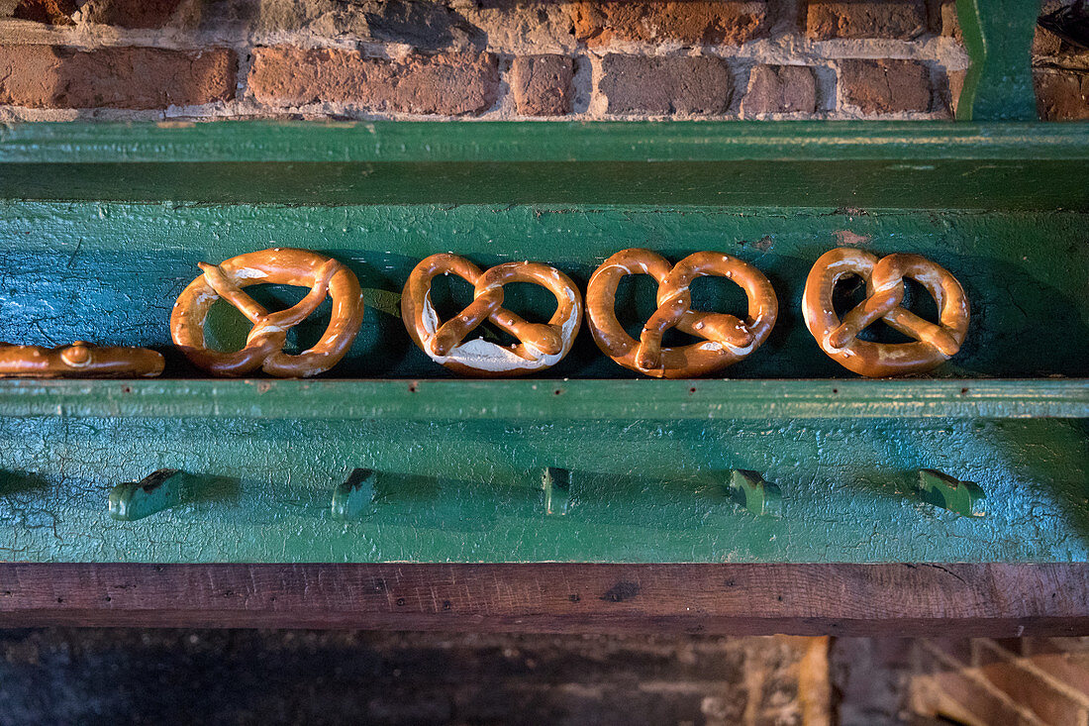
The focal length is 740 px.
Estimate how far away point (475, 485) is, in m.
0.620
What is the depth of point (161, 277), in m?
0.615
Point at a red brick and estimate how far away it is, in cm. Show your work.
Location: (376, 79)
Opposite edges: (249, 73), (498, 86)
Apparent size = sqrt((498 - 249)**2 + (86 - 73)**2) = 249 px
Real size ~ 20.5 cm
Depth = focal length * real size / apparent size = 740 * 20.5 / 249 = 60.9 cm
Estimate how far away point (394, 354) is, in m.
0.616
